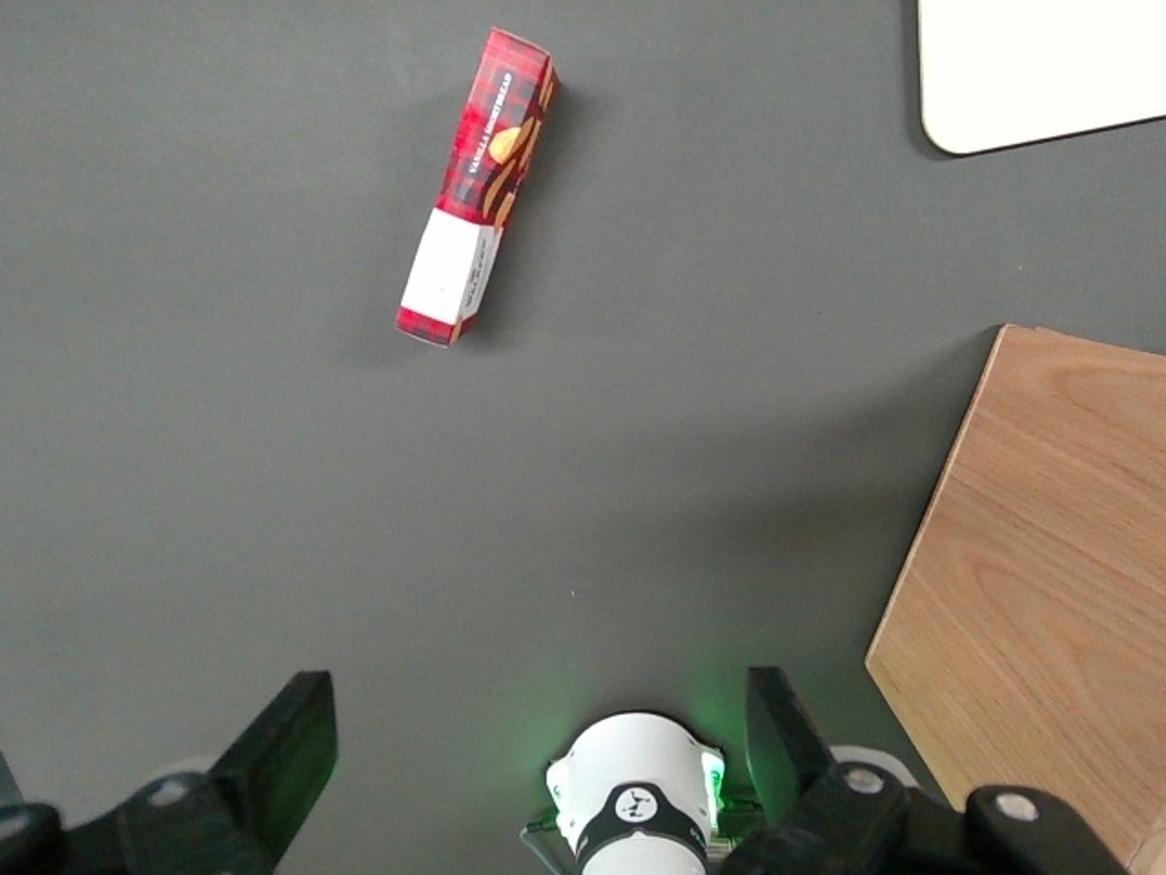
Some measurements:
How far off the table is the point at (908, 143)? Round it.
0 in

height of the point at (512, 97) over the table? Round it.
4 in

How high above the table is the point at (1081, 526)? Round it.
7 in

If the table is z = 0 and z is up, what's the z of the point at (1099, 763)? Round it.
11 in

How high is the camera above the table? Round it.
24 in

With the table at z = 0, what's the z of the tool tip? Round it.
19 in

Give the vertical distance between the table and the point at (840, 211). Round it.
0 in

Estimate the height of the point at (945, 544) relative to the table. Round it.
2 in

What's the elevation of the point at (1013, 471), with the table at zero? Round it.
4 in

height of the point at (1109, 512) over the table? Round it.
8 in

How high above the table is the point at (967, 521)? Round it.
3 in

